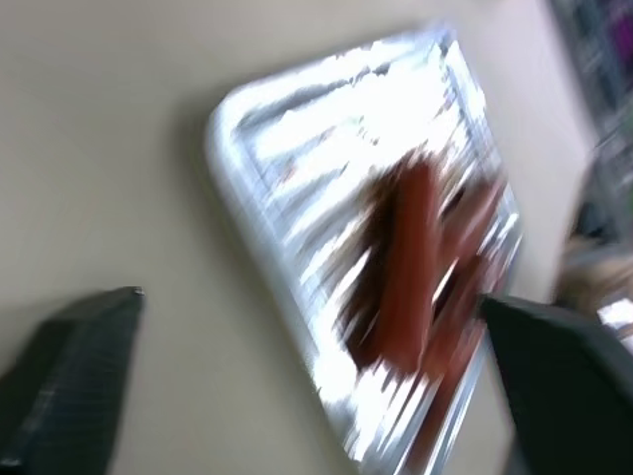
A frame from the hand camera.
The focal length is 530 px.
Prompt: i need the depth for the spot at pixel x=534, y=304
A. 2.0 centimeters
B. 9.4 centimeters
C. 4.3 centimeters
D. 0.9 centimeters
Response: B.

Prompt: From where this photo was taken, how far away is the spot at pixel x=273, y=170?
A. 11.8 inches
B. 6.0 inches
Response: B.

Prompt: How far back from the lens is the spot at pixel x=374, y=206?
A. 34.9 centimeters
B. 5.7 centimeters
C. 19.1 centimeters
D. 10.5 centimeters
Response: C.

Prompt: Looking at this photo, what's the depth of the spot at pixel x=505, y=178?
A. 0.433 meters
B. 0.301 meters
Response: B.

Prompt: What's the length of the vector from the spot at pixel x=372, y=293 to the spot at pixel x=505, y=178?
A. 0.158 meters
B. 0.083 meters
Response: A.

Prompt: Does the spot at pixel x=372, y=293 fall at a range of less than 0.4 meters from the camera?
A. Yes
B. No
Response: A.

